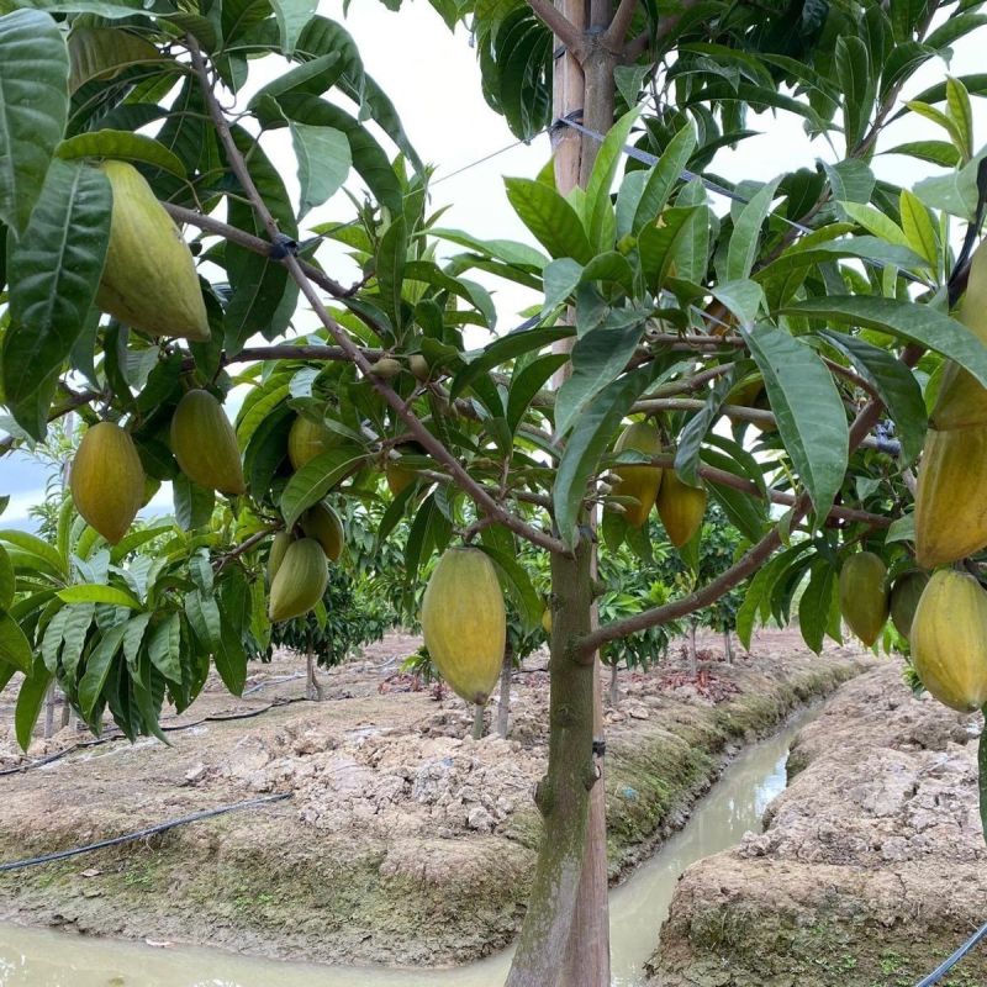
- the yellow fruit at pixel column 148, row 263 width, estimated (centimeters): 6.9
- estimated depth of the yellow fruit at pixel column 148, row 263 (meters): 1.041
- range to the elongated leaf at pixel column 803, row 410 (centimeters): 102.9
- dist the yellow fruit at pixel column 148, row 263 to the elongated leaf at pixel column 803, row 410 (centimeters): 48.2
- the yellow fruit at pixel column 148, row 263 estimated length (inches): 5.2
